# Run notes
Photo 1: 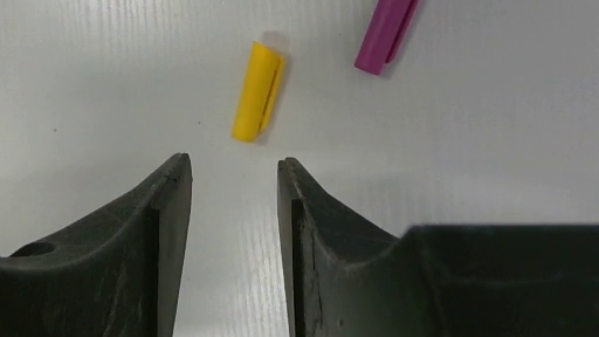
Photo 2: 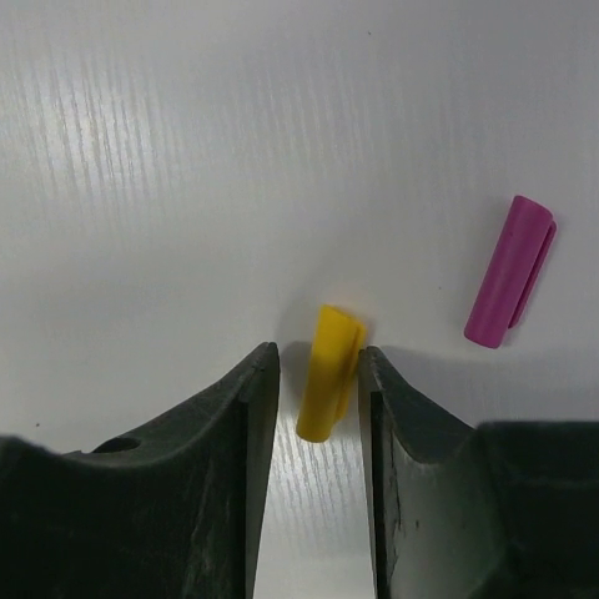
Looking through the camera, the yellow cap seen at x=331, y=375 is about 5.8 inches away.
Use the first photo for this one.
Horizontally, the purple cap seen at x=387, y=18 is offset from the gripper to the right.
